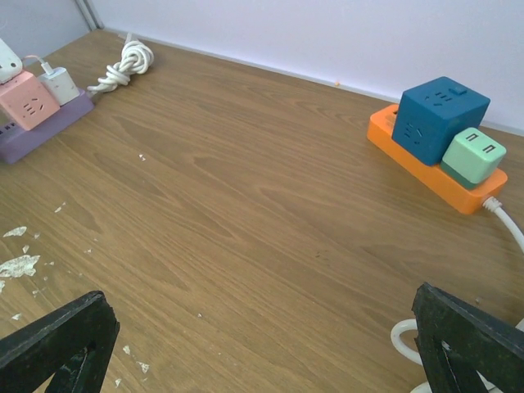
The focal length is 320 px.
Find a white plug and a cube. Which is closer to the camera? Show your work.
White plug: pixel (13, 63), depth: about 43.8 cm
Cube: pixel (439, 108), depth: about 29.8 cm
Compare the depths: 29.8 < 43.8
Closer: cube
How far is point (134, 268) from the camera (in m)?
0.34
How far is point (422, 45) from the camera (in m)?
0.41
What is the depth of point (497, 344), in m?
0.06
